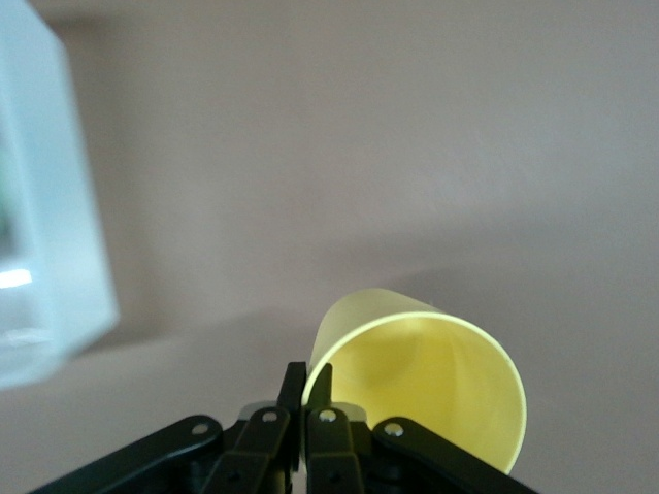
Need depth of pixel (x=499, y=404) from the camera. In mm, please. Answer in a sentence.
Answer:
It's about 145 mm away.
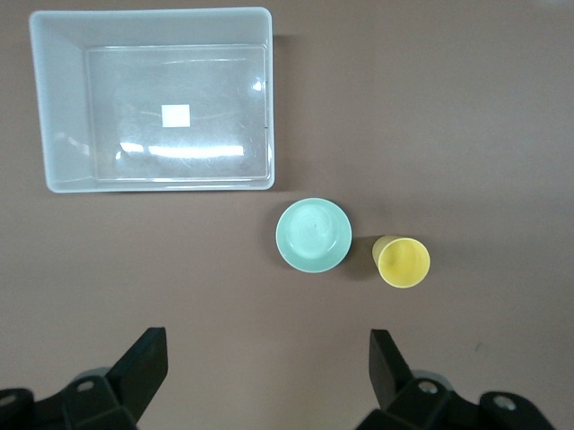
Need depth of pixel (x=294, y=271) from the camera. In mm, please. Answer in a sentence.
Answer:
It's about 605 mm away.
